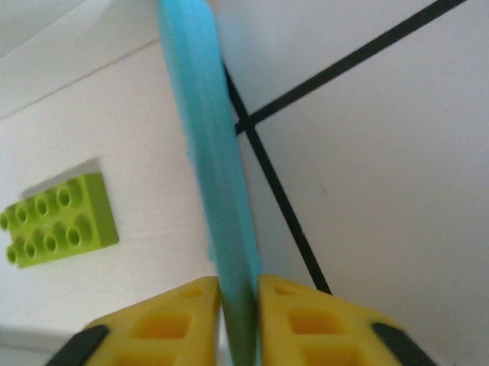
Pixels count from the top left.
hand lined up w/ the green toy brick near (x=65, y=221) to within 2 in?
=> No.
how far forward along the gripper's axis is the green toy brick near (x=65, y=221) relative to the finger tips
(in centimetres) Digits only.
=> 4.6
